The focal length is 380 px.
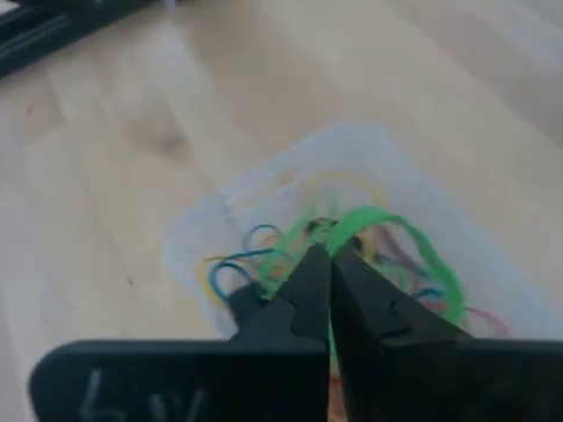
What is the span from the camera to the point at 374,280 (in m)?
0.085

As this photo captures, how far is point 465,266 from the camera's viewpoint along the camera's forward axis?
0.256 m

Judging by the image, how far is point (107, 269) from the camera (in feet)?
0.961

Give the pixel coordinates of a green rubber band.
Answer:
(359, 219)

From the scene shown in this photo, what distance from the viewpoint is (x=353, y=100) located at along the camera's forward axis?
1.090ft

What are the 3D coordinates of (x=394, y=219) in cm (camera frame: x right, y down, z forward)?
(8.3, 0.6, 27.8)

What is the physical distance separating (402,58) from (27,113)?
1.208 ft

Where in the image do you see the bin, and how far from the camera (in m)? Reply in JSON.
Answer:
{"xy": [265, 194], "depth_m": 0.303}

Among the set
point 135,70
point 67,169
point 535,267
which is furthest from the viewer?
point 135,70

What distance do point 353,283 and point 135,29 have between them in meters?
0.434

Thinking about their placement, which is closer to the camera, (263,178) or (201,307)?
(201,307)

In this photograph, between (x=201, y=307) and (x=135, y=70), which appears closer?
(x=201, y=307)

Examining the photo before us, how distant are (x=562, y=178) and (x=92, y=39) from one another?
1.537 ft

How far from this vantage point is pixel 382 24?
1.211ft

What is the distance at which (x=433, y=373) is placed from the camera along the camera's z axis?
45 millimetres

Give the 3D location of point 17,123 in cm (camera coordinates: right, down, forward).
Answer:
(-26.1, -8.6, 37.8)

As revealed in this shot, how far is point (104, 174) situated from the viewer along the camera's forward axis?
33.4 centimetres

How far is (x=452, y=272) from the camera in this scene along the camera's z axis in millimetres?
256

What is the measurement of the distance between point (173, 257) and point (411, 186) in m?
0.188
